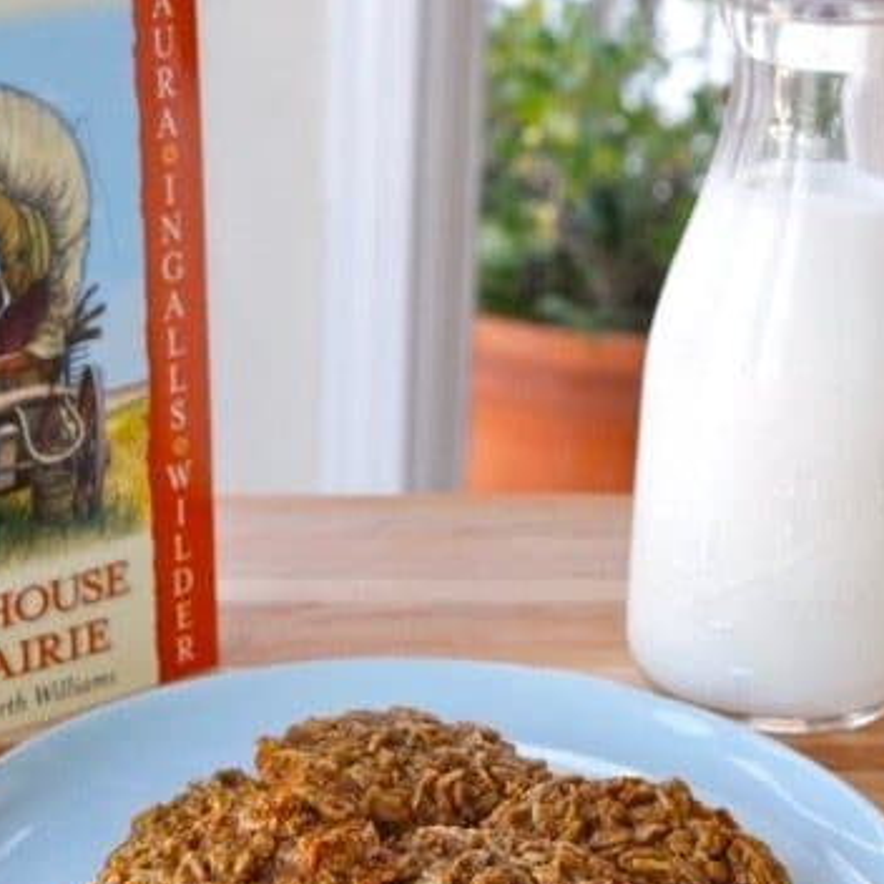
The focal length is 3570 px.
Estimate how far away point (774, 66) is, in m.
0.838
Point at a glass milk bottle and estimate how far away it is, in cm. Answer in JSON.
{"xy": [802, 367], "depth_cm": 85.4}
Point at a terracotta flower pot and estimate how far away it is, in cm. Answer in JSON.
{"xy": [553, 408], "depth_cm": 172.7}
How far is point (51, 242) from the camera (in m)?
0.850
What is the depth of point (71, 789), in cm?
83.5
